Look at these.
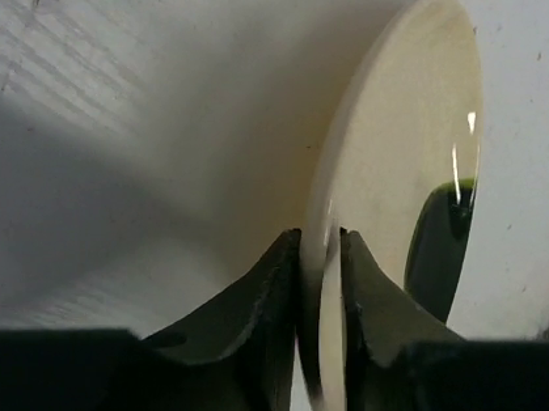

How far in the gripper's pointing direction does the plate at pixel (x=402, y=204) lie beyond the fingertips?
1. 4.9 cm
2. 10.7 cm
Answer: 1
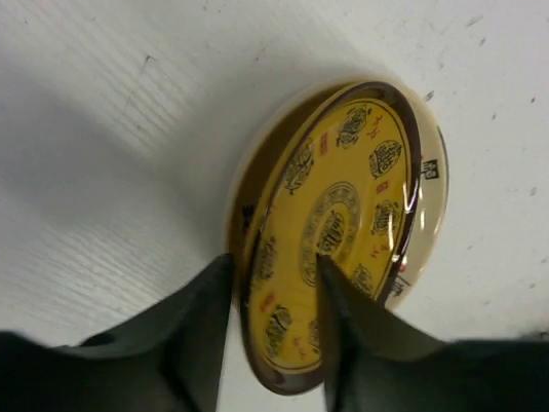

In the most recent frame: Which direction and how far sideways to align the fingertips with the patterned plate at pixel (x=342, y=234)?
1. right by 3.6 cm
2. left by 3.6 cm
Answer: 1
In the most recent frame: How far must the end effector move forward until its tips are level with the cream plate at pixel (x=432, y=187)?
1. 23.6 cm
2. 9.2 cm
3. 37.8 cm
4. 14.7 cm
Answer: 2
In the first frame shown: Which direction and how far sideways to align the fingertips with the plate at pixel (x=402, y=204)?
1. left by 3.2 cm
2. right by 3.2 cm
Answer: 2
